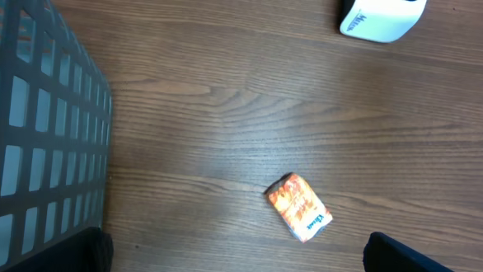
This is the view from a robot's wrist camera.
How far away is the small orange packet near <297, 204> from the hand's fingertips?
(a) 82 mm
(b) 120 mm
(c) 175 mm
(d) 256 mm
(d) 256 mm
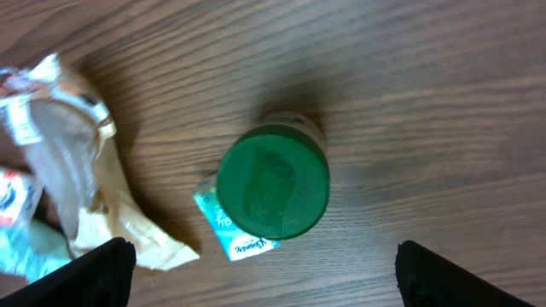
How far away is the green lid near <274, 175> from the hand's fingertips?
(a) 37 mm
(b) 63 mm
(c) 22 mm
(b) 63 mm
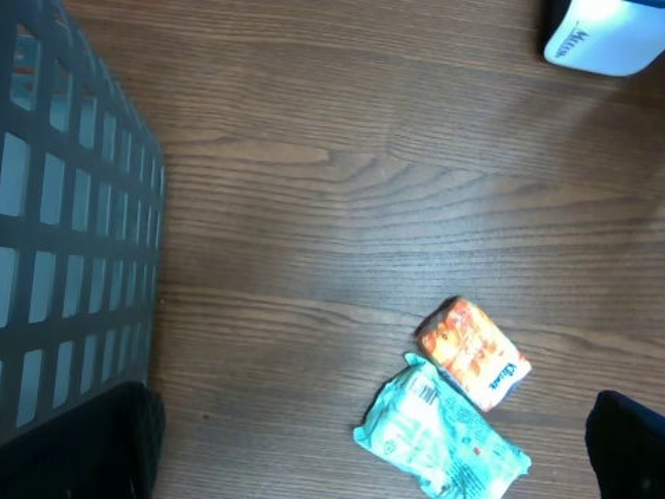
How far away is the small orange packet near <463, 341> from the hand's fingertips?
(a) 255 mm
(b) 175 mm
(a) 255 mm
